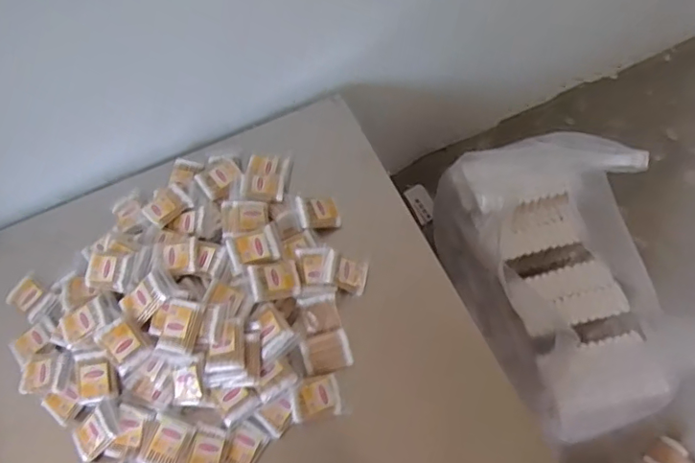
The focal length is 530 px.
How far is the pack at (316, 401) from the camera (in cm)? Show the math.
Edge pixels: (291, 403), (340, 391)
Physical size ≈ 7.2 cm
Apparent size = √((340 - 291)² + (403 - 391)²) = 50 px
Depth = focal length · physical size / apparent size = 530 · 7.2 / 50 = 76.3 cm
